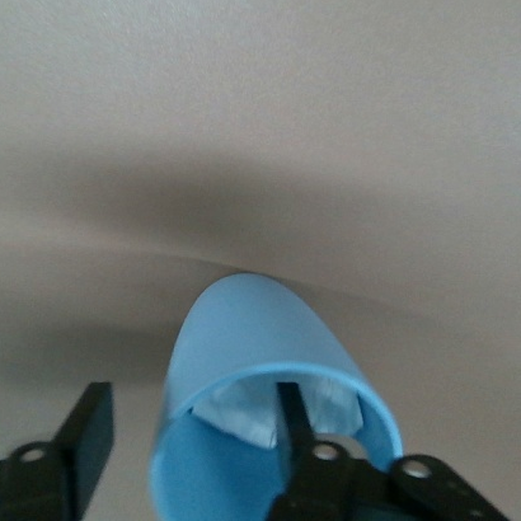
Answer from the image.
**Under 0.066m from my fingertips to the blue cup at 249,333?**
Yes

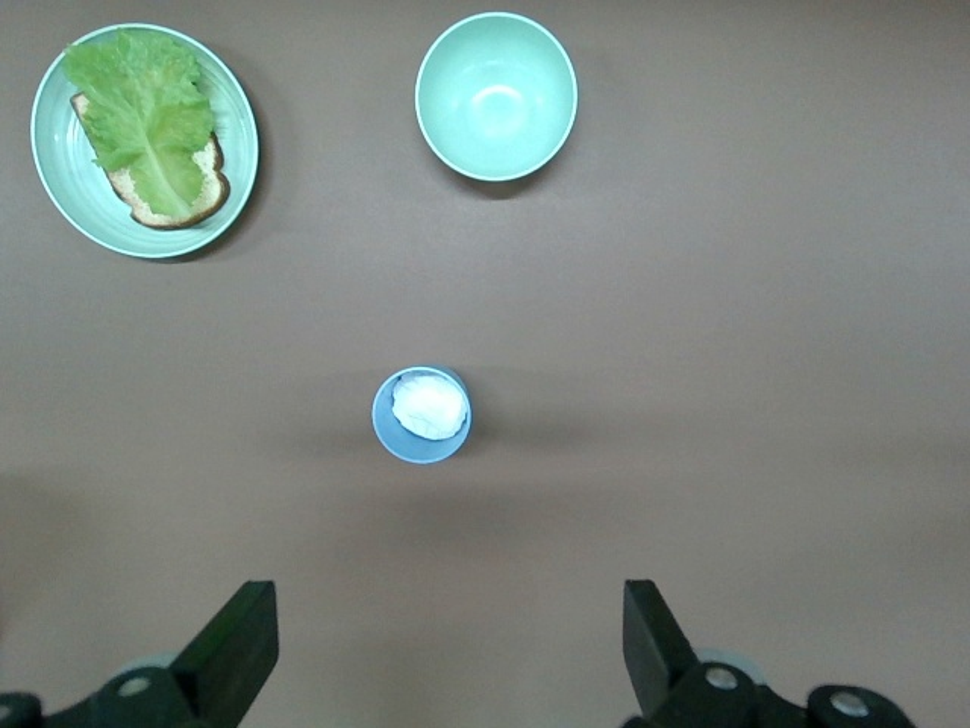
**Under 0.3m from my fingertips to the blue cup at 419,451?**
No

